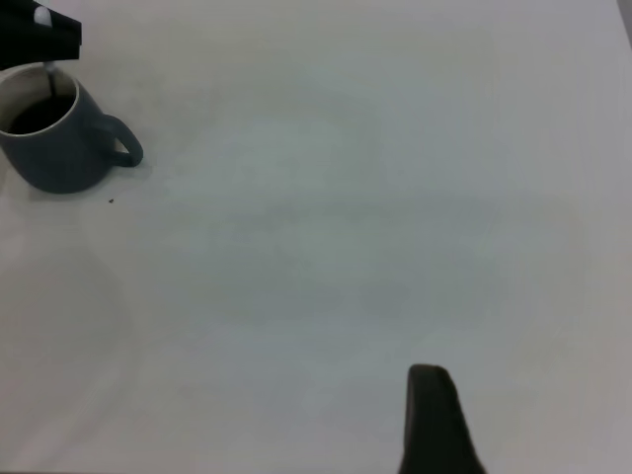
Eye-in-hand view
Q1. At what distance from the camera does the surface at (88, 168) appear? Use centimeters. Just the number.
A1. 50.4

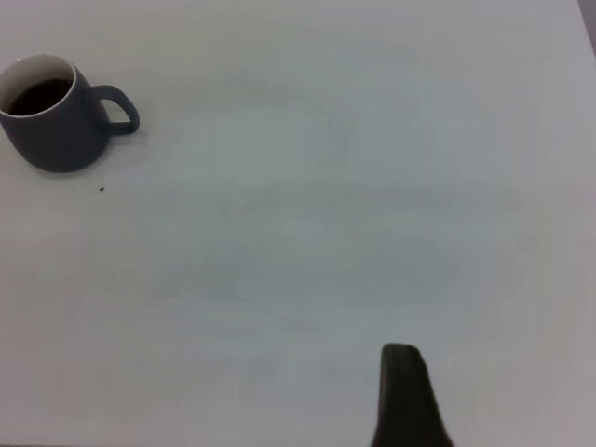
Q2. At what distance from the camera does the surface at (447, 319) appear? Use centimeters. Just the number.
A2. 44.4

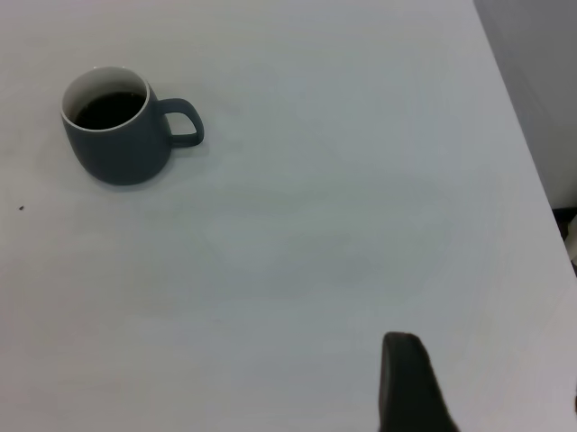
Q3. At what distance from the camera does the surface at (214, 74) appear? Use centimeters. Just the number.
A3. 56.4

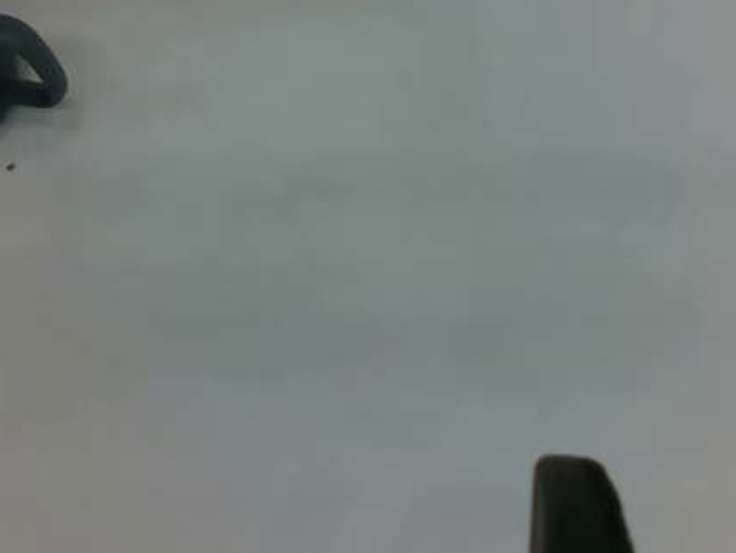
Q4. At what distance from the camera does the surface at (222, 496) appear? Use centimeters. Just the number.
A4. 43.4

